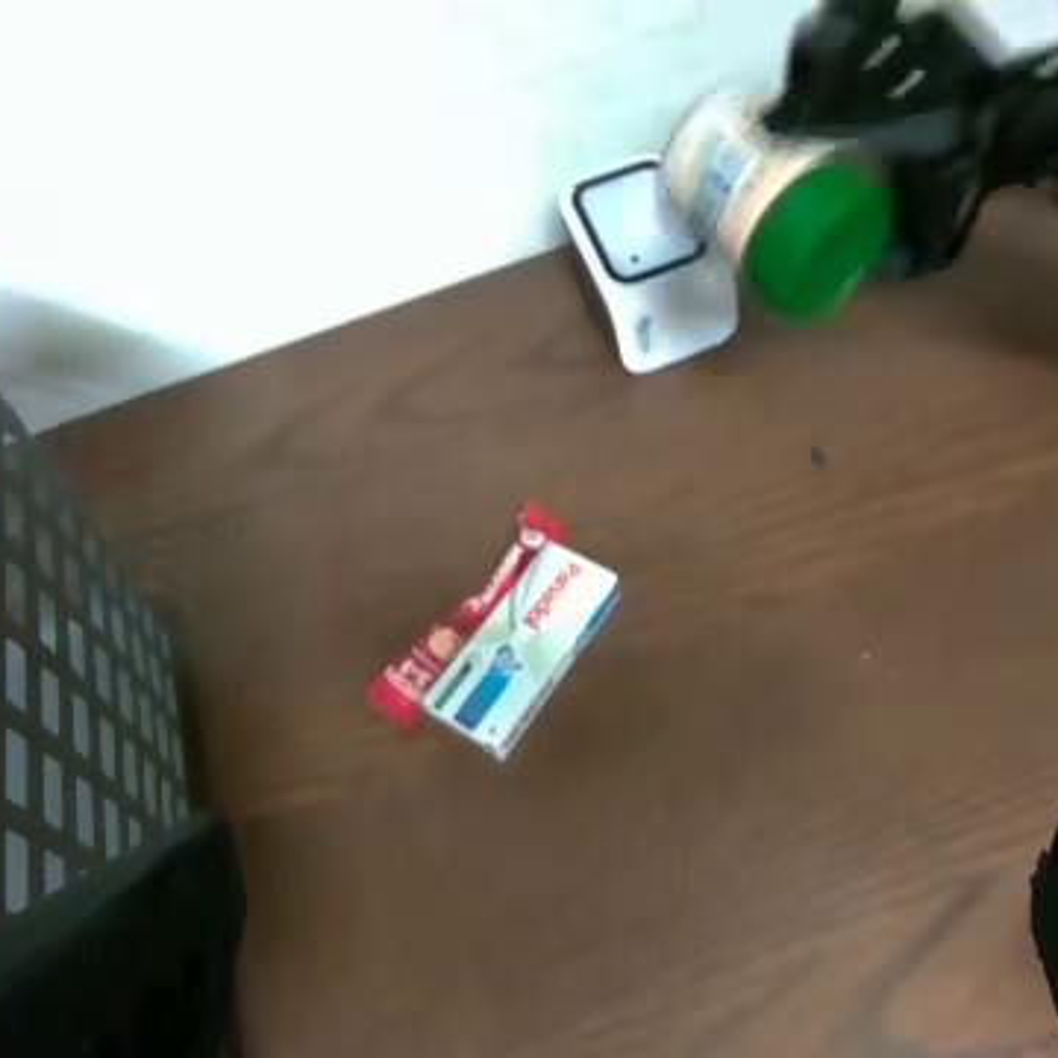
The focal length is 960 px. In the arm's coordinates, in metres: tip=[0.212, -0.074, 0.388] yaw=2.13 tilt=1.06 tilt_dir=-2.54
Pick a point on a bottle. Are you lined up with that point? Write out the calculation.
Bottle: at (768, 204)
Going straight down, the gripper lands: below the picture
Offset right in the picture ≈ 0.043 m
Offset up in the picture ≈ 0.296 m
Picture right, in the arm's axes = (cos(yaw), sin(yaw)) = (cos(2.13), sin(2.13)) = (-0.531, 0.848)
Picture up, in the arm's axes = (-sin(yaw), cos(yaw)) = (-0.848, -0.531)
Move = offset right × picture right + offset up × picture up = 0.043 × (-0.531, 0.848) + 0.296 × (-0.848, -0.531) = (-0.274, -0.121) m
New position = tip + move = (0.212, -0.074) + (-0.274, -0.121) = (-0.062, -0.195) m
Length of the move = √((-0.274)² + (-0.121)²) = 0.300 m
Lined up (within 0.02 m)? 0.300 ≥ 0.02, so no
